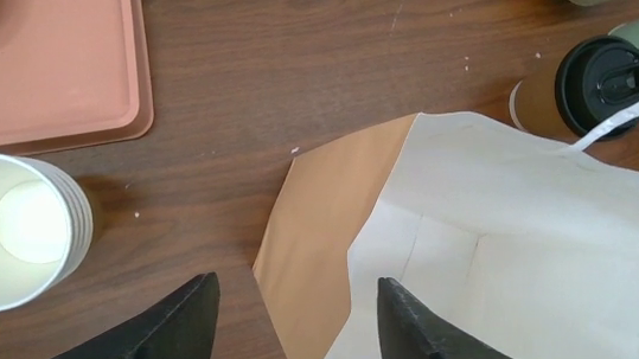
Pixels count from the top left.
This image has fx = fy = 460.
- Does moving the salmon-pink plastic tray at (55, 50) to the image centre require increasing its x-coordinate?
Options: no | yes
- yes
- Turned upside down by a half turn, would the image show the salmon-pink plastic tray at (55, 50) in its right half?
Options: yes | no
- yes
